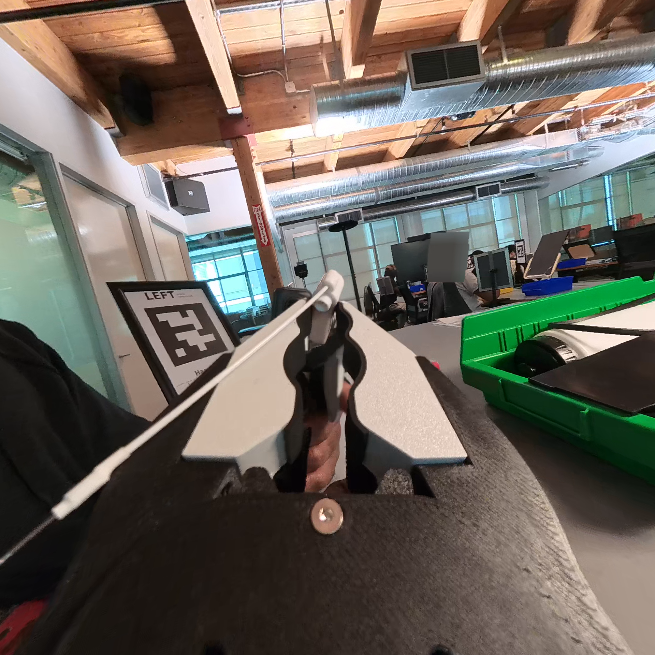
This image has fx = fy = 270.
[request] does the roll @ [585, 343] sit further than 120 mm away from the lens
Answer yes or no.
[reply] Yes.
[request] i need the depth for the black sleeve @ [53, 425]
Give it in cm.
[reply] 27 cm.
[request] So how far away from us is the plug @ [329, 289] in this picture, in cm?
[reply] 13 cm.
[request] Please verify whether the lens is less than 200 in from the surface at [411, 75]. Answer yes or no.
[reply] Yes.
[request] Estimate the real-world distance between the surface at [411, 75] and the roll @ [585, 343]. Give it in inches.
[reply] 118 in.
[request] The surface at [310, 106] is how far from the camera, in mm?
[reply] 2581 mm.
